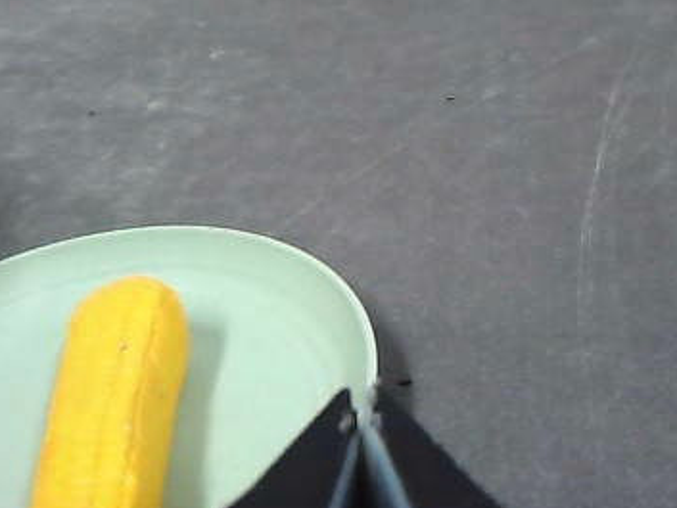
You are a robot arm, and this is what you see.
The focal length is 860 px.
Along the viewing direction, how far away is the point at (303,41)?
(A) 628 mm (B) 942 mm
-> (A)
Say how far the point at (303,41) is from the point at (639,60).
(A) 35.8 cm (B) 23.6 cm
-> (B)
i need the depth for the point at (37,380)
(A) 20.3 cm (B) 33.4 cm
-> (B)
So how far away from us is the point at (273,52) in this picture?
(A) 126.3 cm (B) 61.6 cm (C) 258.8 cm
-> (B)
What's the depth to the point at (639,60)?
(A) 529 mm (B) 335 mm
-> (A)
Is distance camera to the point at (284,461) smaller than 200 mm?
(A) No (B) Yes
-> (B)
